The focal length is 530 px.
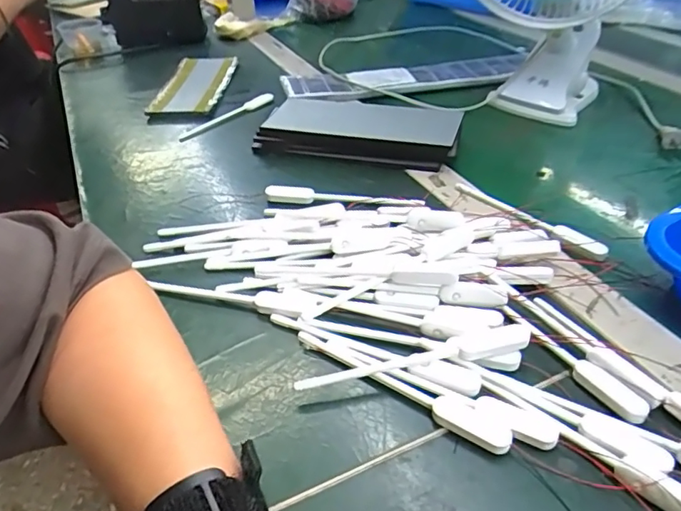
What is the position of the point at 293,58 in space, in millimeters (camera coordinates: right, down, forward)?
(-72, -303, 822)

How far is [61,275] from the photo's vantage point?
27.3 cm

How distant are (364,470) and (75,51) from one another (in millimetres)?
826

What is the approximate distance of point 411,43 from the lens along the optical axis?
0.865 metres

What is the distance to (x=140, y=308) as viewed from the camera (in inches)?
11.62

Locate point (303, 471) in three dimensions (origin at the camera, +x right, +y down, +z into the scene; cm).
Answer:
(-2.0, 11.7, 29.1)

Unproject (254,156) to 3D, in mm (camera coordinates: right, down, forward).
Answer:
(-92, -106, 573)

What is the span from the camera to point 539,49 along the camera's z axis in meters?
0.649

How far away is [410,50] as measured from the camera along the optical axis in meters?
0.864

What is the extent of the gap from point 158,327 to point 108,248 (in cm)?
5.4

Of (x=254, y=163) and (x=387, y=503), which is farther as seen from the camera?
(x=254, y=163)

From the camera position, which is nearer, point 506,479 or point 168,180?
point 506,479

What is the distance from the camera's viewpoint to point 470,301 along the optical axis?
36.7 centimetres

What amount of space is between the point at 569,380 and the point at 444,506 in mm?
117

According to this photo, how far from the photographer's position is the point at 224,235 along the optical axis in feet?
1.434

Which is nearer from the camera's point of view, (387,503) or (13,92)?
(387,503)

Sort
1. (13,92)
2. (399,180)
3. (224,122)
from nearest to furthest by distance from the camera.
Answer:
(399,180) < (224,122) < (13,92)

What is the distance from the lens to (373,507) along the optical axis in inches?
10.70

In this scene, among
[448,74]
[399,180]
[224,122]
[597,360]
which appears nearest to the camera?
[597,360]

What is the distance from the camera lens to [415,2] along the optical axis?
112.2cm

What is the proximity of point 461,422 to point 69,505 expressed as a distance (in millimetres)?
1005

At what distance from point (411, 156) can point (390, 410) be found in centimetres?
29.0

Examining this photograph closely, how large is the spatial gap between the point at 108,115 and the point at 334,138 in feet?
1.025
